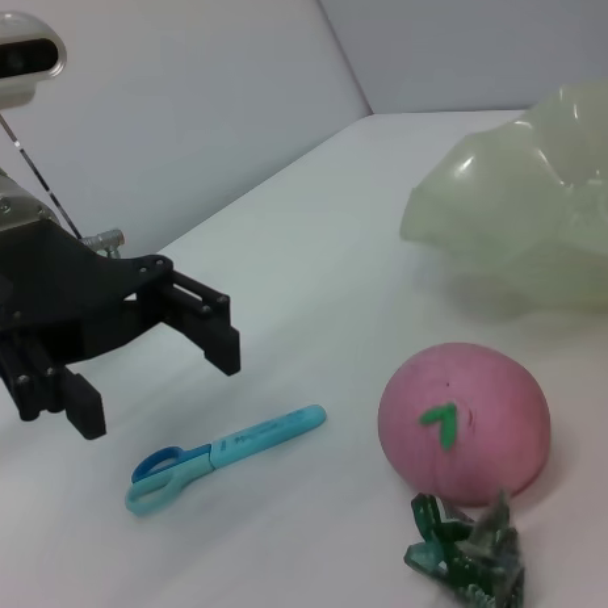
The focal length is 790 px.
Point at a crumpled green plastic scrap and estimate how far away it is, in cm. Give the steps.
Position in the image: (468, 550)
Edges: (406, 550), (519, 550)
Apparent span = 519 − 406 = 113 px
Real span ≈ 4.1 cm
Depth = focal length × real span ÷ apparent span = 790 × 4.1 ÷ 113 = 28.7 cm
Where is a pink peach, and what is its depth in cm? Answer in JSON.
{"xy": [464, 423], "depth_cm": 31.1}
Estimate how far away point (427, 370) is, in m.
0.329
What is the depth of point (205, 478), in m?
0.443
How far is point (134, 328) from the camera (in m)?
0.356
